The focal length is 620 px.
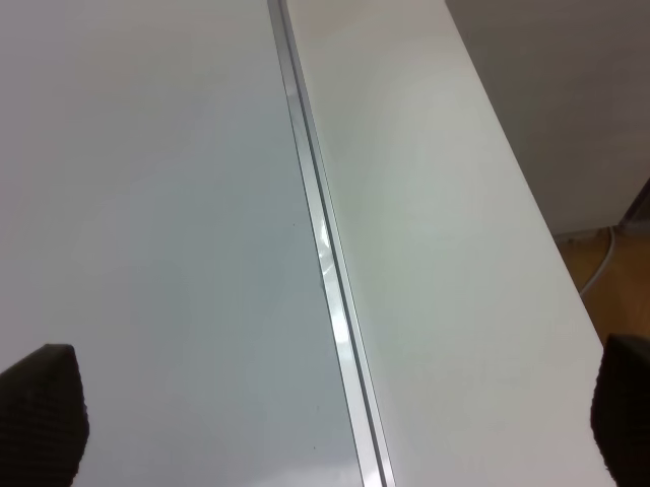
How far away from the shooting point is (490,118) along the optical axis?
0.512 meters

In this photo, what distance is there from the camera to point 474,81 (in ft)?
1.777

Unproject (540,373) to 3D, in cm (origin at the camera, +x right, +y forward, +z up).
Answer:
(12.6, 36.7, -7.6)

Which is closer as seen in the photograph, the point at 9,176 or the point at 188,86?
the point at 9,176

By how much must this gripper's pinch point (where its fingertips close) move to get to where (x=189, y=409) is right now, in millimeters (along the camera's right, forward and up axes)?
(-79, 227, -62)

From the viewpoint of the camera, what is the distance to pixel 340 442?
33.7 centimetres

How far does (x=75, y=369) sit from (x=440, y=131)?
1.385 ft

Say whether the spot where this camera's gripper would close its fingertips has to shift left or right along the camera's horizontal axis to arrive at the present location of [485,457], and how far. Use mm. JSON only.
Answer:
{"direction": "right", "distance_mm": 83}

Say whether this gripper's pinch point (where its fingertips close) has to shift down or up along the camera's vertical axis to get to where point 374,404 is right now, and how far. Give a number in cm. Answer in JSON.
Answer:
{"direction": "down", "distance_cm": 6.1}

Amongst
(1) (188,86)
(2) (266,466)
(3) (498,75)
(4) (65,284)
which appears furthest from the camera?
(3) (498,75)

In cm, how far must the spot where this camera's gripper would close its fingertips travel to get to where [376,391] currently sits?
24.5

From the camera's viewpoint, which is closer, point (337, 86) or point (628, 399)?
point (628, 399)

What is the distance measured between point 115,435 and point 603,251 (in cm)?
121.9

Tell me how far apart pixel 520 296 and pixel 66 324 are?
0.932 ft

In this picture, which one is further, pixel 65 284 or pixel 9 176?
pixel 9 176

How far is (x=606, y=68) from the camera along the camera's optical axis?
34.47 inches

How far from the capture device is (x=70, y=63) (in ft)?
1.770

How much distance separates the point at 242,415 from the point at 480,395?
0.136 meters

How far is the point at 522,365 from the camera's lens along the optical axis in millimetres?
370

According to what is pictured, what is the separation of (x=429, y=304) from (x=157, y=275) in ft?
0.578

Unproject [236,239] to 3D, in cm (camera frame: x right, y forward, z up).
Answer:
(-6.3, 42.4, 0.3)

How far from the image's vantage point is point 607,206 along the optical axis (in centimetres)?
121.5

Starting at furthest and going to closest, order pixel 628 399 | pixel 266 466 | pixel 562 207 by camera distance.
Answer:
1. pixel 562 207
2. pixel 266 466
3. pixel 628 399

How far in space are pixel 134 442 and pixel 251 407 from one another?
0.064m

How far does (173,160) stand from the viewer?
469 millimetres

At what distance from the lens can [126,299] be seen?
391mm

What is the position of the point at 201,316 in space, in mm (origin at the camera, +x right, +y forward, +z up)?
(-78, 385, -44)
